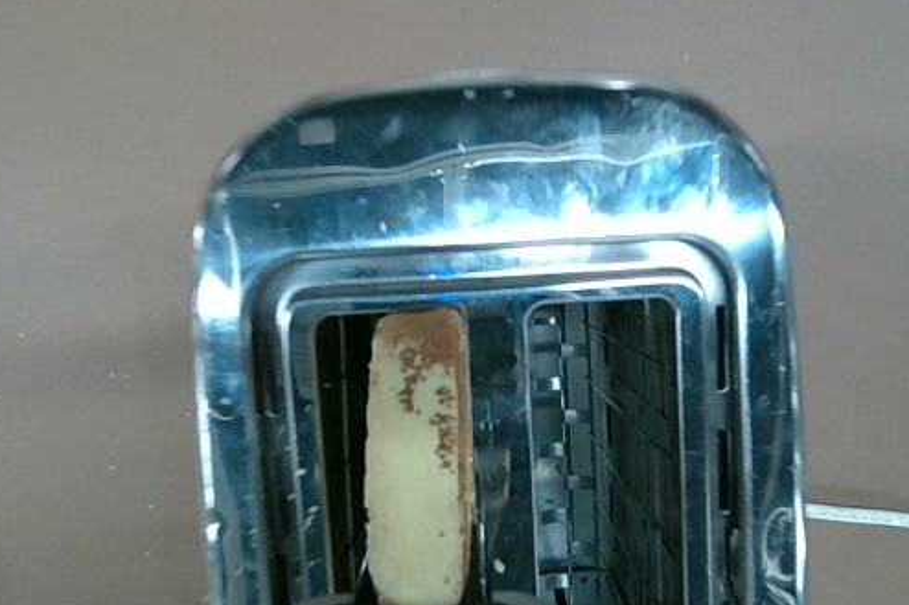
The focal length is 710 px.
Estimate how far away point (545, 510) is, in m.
0.30
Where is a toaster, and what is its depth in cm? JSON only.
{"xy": [593, 214], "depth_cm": 16.9}
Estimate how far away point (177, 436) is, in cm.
35.5
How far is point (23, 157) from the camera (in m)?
0.35
